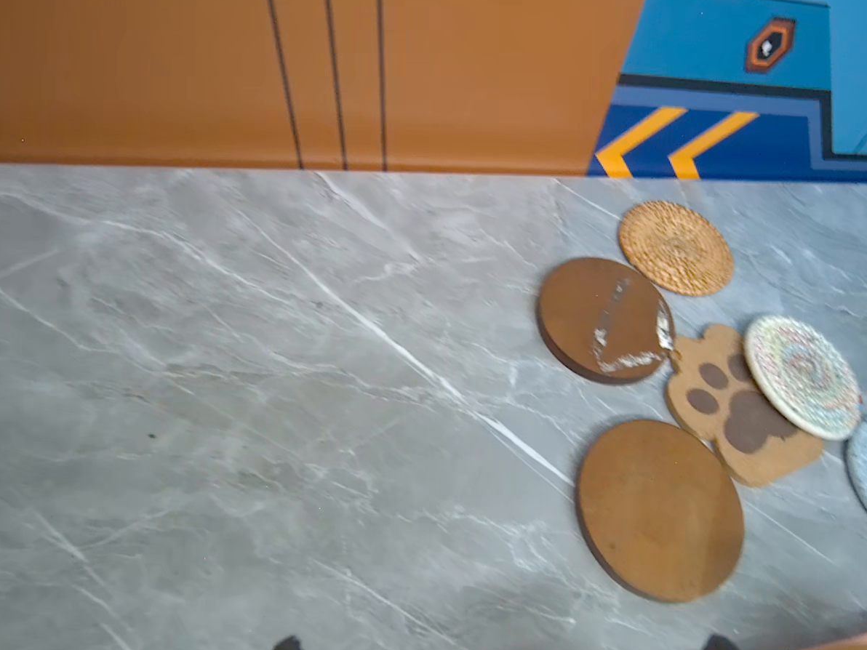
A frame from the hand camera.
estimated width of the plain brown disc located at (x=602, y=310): 11cm
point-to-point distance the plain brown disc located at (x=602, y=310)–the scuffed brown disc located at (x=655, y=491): 14cm
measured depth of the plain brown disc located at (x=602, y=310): 38cm
